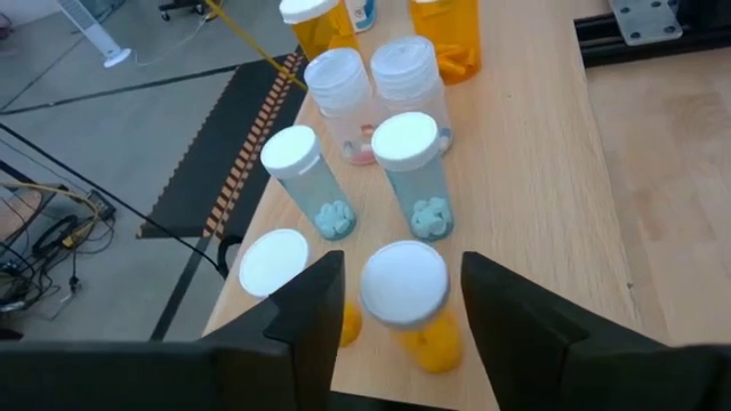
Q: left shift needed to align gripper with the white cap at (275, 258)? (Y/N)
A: Y
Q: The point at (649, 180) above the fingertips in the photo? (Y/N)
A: Y
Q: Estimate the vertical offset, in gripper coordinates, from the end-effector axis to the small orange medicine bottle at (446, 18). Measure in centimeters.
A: up by 8.7 cm
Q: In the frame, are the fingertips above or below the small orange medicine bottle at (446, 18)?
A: below
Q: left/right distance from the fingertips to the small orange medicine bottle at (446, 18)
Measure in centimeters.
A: right by 3.5 cm
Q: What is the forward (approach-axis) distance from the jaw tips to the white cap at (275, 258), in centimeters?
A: 1.5 cm
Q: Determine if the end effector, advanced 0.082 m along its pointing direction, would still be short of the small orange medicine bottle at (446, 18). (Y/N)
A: Y
